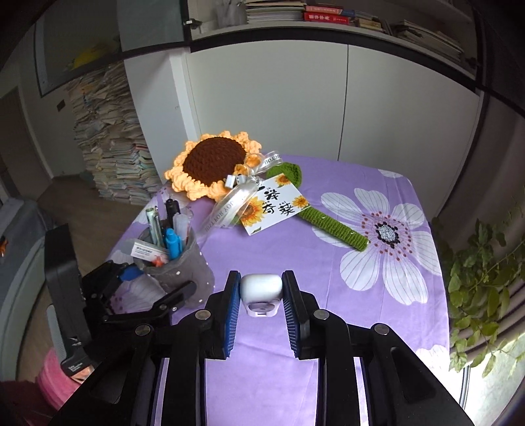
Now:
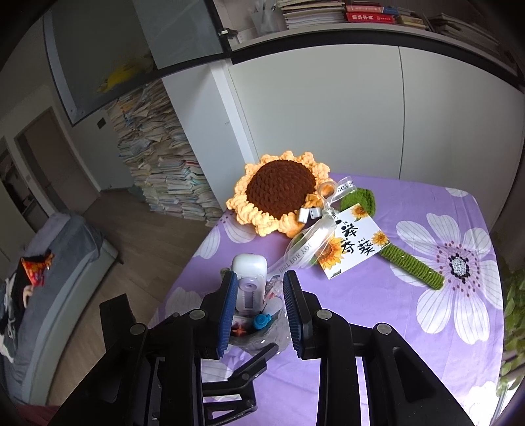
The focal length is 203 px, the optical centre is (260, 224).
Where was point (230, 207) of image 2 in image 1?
[167, 177]
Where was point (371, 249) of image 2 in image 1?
[291, 210]
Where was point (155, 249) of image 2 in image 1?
[102, 234]
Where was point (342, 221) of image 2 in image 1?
[266, 187]
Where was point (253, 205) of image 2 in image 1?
[187, 175]
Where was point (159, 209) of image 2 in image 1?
[107, 195]
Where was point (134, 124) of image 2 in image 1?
[92, 106]
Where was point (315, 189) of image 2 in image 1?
[244, 161]
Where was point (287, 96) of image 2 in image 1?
[235, 84]
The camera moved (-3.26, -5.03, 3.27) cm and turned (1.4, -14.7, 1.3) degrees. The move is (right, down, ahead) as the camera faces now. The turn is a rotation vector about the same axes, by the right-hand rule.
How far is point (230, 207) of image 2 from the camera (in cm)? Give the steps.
Match in image 1: (167, 177)
Lens distortion: too large to triangulate
Estimated depth ≈ 38.1 cm
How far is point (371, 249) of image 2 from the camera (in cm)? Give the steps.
Match in image 1: (291, 210)
Lens distortion: too large to triangulate
Estimated depth ≈ 25.2 cm
